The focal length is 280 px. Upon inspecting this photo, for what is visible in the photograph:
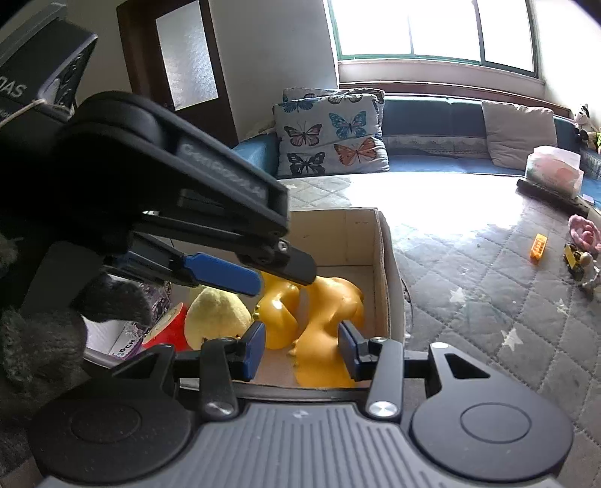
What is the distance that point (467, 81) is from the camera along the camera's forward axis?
5.653 ft

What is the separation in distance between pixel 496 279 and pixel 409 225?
14.1 centimetres

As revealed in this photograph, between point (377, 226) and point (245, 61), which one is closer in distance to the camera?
point (377, 226)

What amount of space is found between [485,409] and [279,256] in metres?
0.108

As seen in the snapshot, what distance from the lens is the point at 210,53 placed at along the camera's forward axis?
1.540 m

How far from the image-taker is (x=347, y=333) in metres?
0.120

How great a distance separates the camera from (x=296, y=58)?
1.515 metres

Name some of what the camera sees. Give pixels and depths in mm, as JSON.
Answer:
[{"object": "toy", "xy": [334, 300], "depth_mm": 190}]

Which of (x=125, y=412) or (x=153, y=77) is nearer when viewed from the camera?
(x=125, y=412)

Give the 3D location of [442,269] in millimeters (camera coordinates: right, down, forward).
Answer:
(153, 11, 270)

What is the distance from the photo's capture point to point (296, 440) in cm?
4.7

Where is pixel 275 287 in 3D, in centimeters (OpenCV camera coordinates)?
(-1.9, 2.4, 23.3)

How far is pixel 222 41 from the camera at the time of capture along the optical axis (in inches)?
58.17

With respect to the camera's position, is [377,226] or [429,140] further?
[429,140]

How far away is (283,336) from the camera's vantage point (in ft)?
0.671

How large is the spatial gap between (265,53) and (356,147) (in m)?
0.967

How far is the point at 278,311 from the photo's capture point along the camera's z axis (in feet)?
0.678

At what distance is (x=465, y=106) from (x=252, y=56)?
145.4 cm
